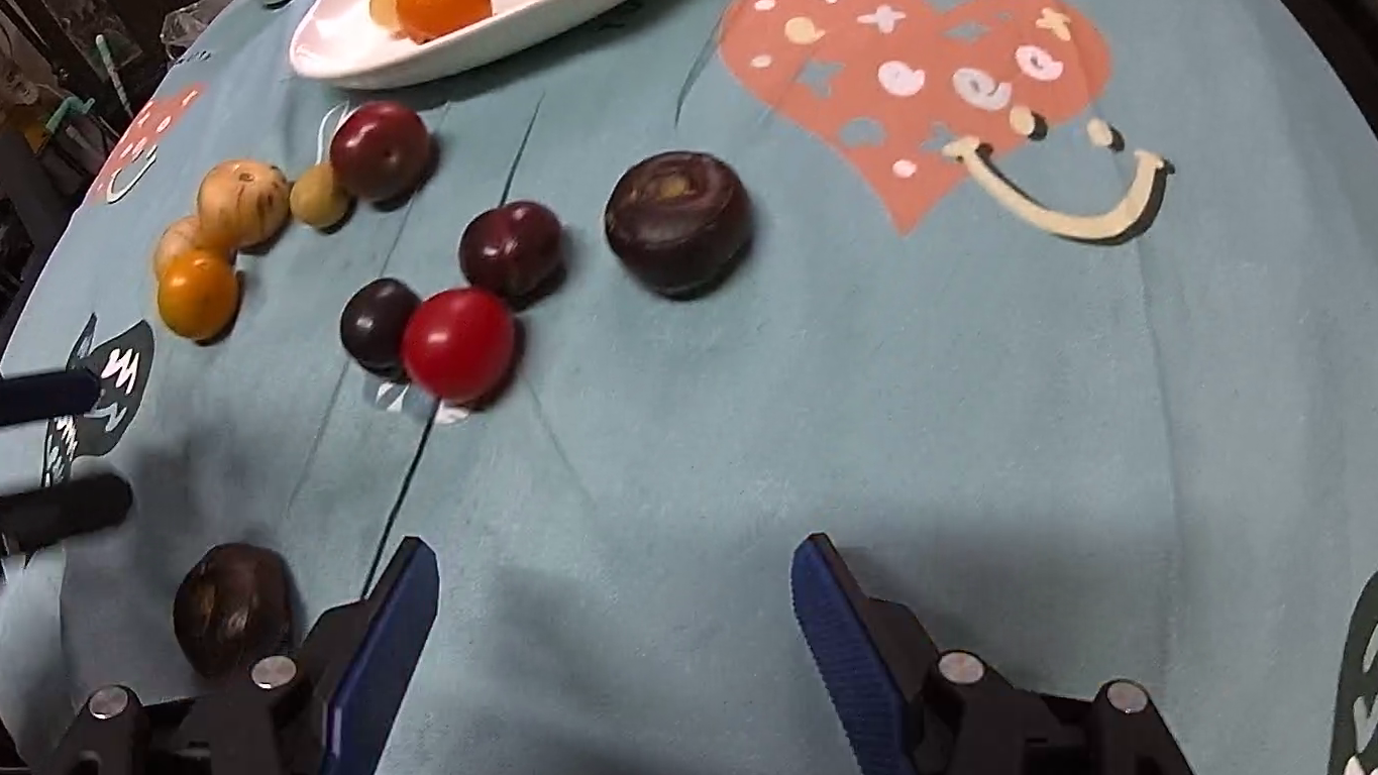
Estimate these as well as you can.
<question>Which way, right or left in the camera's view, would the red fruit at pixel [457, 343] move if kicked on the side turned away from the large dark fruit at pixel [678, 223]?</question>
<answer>right</answer>
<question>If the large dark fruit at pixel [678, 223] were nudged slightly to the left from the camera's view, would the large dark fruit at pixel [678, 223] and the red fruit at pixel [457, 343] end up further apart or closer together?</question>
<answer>closer together</answer>
